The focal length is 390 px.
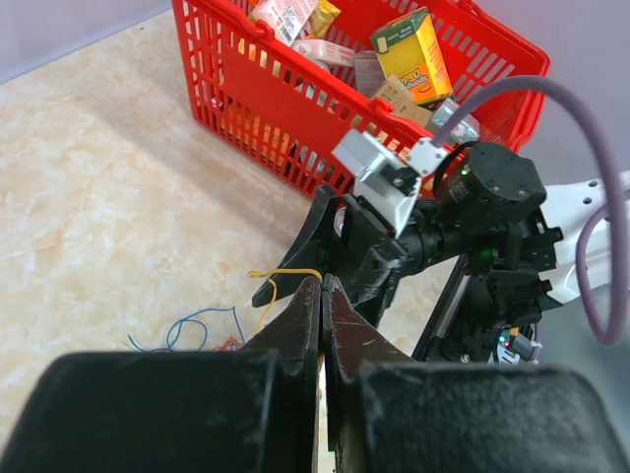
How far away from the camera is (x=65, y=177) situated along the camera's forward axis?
0.511 m

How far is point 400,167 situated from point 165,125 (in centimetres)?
46.9

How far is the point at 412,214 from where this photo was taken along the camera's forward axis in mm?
329

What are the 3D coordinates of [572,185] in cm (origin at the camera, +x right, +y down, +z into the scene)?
(22.9, -4.7, 34.6)

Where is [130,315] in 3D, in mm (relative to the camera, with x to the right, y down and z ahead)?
(-225, 93, 453)

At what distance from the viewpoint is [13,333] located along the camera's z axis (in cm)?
41.0

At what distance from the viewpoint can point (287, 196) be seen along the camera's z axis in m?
0.600

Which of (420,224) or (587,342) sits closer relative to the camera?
(420,224)

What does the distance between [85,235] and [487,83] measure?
24.62 inches

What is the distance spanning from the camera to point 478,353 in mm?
540

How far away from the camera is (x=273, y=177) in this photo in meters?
0.610

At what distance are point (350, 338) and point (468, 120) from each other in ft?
1.834

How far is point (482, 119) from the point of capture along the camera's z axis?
0.630m

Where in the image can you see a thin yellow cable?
(295, 270)

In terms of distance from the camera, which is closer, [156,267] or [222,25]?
[222,25]

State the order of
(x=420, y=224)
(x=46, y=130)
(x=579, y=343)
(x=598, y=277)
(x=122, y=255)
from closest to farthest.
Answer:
1. (x=420, y=224)
2. (x=598, y=277)
3. (x=122, y=255)
4. (x=46, y=130)
5. (x=579, y=343)

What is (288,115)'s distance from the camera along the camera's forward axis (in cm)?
47.8

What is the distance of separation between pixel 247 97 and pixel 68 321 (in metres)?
0.342
